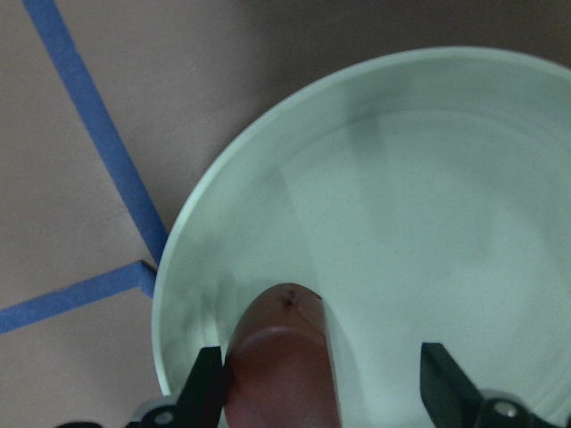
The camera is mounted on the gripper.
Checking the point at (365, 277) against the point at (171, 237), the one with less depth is the point at (171, 237).
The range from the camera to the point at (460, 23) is 15 centimeters.
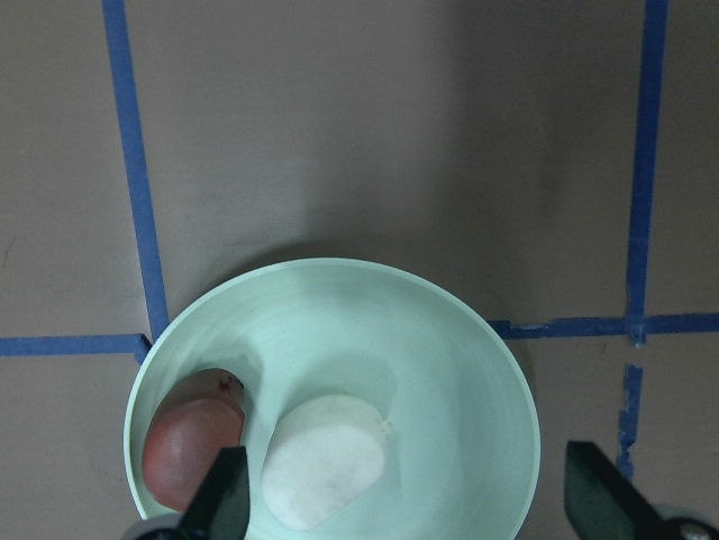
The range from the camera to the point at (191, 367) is 25 centimeters.
